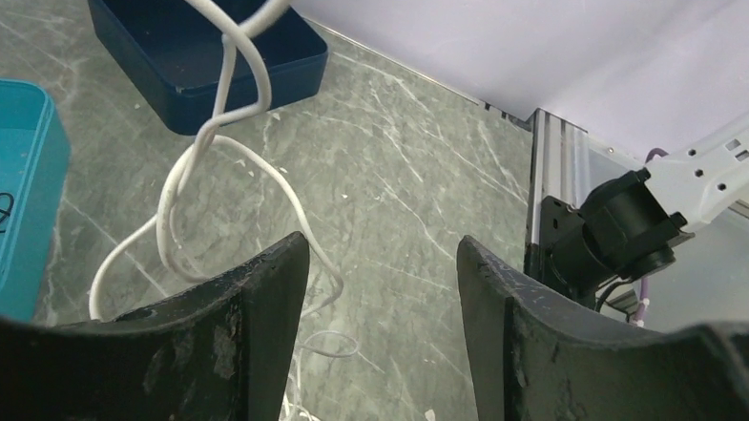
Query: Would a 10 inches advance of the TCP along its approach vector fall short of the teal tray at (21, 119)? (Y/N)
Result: N
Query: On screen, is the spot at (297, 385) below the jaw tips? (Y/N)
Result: Y.
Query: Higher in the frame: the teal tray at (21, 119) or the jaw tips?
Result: The teal tray at (21, 119) is higher in the frame.
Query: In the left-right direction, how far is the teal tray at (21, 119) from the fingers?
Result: Roughly 30.7 centimetres to the left.
